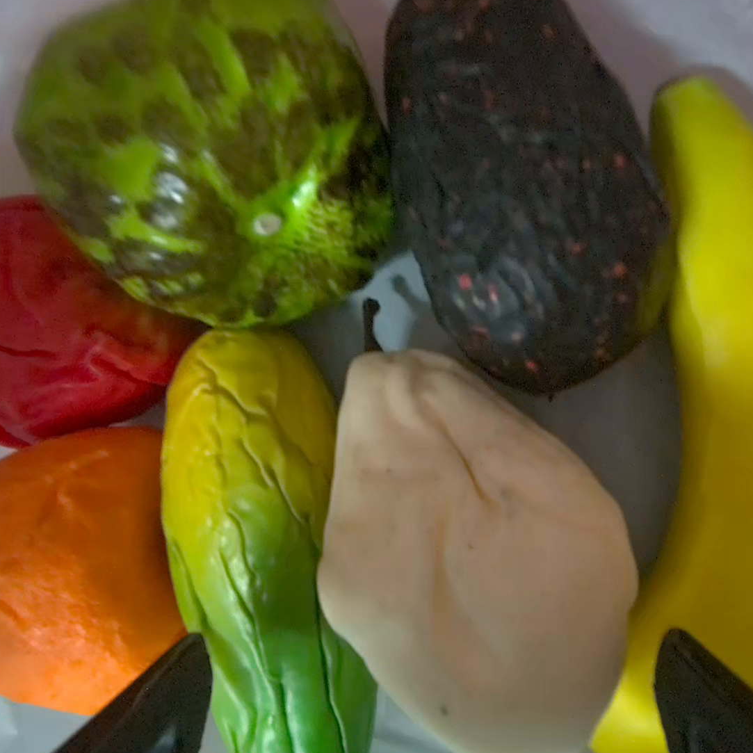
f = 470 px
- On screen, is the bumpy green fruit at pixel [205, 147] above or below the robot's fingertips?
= above
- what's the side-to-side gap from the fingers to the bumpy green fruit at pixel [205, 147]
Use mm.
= left 43
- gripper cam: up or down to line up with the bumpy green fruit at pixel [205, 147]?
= up
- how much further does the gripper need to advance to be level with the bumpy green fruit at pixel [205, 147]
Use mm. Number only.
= 38
